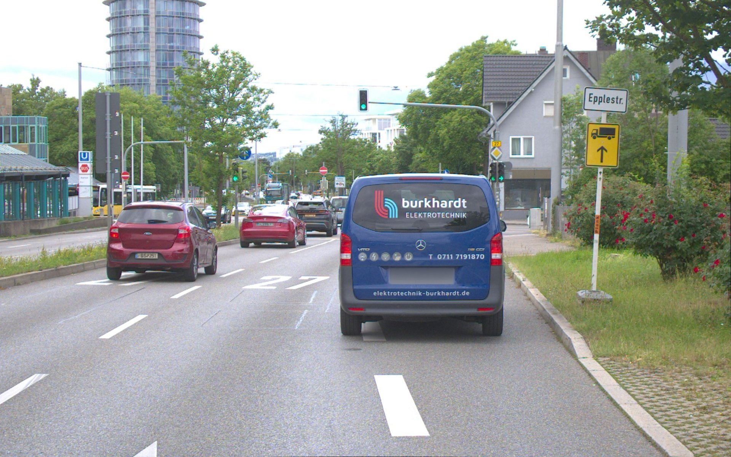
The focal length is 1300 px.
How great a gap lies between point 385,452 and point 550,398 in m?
2.75

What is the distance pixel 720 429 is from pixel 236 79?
45.2 meters

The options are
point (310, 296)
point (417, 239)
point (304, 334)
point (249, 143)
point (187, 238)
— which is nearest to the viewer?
point (417, 239)

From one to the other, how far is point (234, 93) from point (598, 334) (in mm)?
38504

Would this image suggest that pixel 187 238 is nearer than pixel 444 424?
No

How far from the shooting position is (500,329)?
14.4m

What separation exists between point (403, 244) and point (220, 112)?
36.6 m

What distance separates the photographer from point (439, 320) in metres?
13.8

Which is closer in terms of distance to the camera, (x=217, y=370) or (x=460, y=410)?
(x=460, y=410)

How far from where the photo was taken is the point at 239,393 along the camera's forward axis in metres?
10.7

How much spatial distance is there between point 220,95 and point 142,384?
3976 centimetres

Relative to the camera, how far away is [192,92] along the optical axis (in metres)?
50.8

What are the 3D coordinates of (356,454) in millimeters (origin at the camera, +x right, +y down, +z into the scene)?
(-43, 1404, 7983)

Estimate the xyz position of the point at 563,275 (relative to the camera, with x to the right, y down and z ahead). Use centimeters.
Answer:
(363, 93, 2361)

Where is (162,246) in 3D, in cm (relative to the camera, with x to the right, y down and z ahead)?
(-365, 41, 2373)

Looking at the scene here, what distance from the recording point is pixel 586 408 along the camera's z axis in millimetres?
9789

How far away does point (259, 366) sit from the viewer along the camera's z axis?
1229 cm

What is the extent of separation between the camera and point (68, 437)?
845 centimetres

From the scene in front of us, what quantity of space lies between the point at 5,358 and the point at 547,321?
7331 mm

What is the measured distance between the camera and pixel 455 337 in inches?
570

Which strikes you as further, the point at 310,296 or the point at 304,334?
the point at 310,296

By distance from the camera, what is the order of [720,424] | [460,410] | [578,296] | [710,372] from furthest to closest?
[578,296], [710,372], [460,410], [720,424]

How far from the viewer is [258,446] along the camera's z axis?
330 inches
